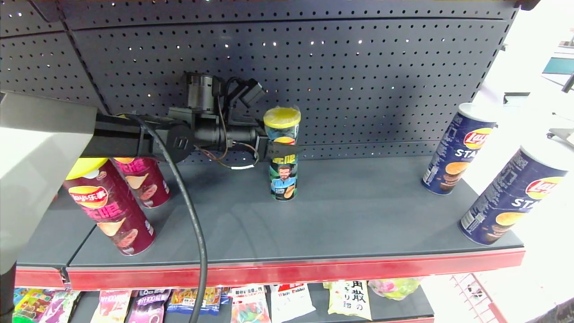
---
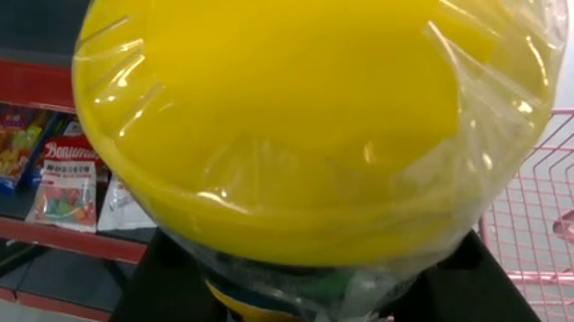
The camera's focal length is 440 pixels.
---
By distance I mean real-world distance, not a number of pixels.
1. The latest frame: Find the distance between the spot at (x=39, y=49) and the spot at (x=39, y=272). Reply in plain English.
Close to 36.6 in.
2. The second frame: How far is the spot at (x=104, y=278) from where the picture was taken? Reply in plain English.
Somewhere near 42.3 in.
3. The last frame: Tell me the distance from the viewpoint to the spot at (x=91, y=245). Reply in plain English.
About 28.7 in from the camera.
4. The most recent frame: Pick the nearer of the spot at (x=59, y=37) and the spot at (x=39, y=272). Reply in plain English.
Going with the spot at (x=59, y=37).
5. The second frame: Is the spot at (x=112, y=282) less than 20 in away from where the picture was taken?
no
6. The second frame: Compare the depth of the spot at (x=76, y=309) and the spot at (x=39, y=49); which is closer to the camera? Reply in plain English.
The nearer one is the spot at (x=39, y=49).
